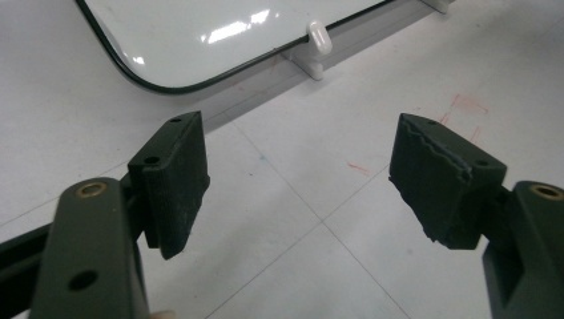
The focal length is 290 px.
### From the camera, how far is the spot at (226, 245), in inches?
5.5 inches

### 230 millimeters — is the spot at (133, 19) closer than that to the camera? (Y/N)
Y

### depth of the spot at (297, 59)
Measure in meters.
0.210 meters

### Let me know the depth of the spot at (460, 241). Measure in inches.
3.2 inches

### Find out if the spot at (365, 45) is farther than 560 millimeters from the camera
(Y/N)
N

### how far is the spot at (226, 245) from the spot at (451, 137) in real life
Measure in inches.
4.2 inches

